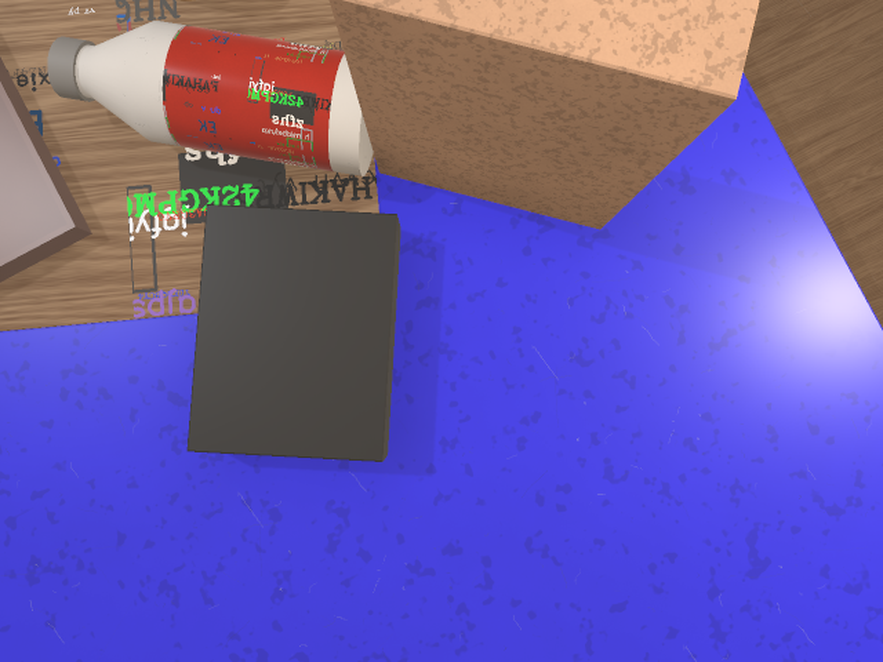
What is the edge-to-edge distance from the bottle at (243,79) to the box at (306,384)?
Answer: ~21 millimetres
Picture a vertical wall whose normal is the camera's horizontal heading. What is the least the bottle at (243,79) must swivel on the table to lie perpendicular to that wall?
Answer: ~82°
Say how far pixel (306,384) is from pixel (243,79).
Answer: ~148 millimetres
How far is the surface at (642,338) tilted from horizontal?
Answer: ~0°
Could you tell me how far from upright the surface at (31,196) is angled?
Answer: ~90°
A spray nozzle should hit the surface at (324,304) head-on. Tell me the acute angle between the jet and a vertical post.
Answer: ~0°
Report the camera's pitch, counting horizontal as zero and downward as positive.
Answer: ~86°
